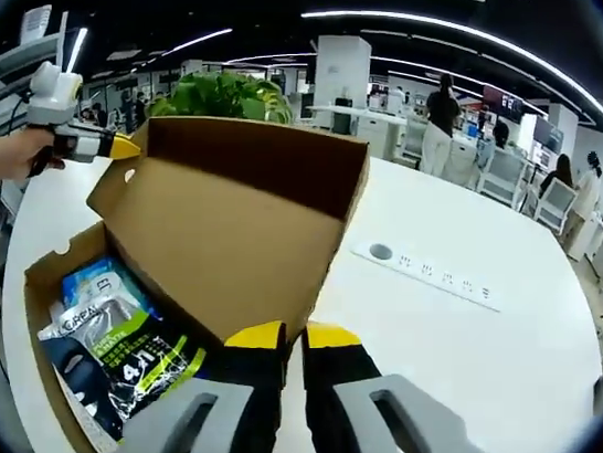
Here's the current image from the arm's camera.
Can you tell if point column 432, row 48 is more than 7 meters away from the camera?
1: No
2: Yes
1
I need to know which of point column 418, row 143 and point column 367, row 102 is farther from the camera.
1: point column 418, row 143
2: point column 367, row 102
2
Please determine how far apart point column 367, row 102 and point column 432, row 48 are.
1: 2.18 meters
2: 1.10 meters
1
Depth estimate for point column 450, row 178, please.
1: 0.35 meters
2: 1.22 meters
3: 0.65 meters
4: 2.27 meters
4
How far does the camera sit from point column 334, row 381?
1: 0.31 meters
2: 0.14 meters
3: 0.06 meters
3
Distance of point column 102, row 123 from the lens?
1: 3.31 meters
2: 15.39 meters
3: 7.14 meters
1
How long would a straight line from point column 418, row 143 to point column 334, row 381 be?
1: 1.64 meters
2: 0.91 meters
3: 0.51 meters
4: 2.96 meters
4
